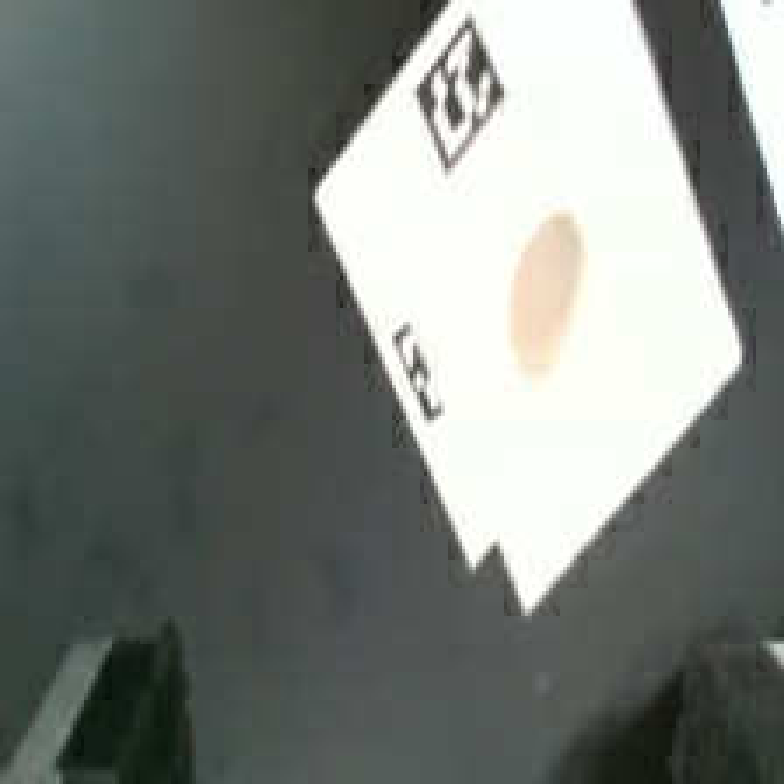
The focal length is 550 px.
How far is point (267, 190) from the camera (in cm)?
17.8
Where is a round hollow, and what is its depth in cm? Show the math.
Position in the image: (544, 292)
Opposite edges: (512, 285), (572, 302)
Size in pixels = √((572 − 512)² + (302 − 285)²) = 62 px
Physical size ≈ 2.1 cm
Distance = focal length × physical size ÷ size in pixels = 550 × 2.1 ÷ 62 = 18.6 cm
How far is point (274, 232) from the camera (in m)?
0.18
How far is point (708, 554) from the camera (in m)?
0.20
